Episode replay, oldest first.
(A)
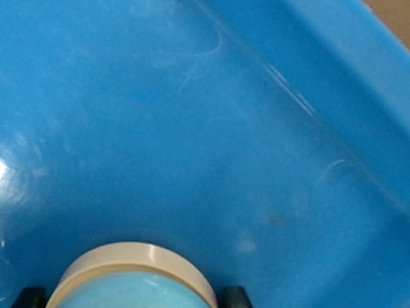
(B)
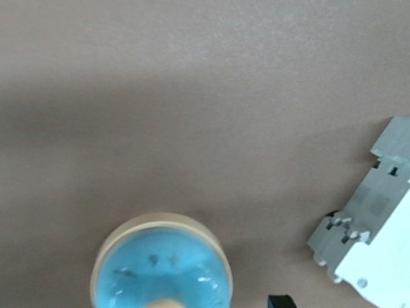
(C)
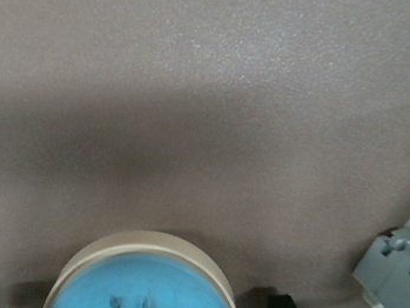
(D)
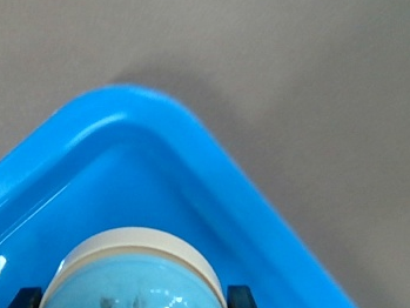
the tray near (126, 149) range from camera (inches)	8
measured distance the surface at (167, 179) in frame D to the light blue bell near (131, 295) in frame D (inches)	3
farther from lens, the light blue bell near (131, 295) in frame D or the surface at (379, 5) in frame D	surface at (379, 5) in frame D
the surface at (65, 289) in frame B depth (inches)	8
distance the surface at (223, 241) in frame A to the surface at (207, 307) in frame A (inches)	1
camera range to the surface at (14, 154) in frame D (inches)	6
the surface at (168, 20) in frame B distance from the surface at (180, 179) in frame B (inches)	3
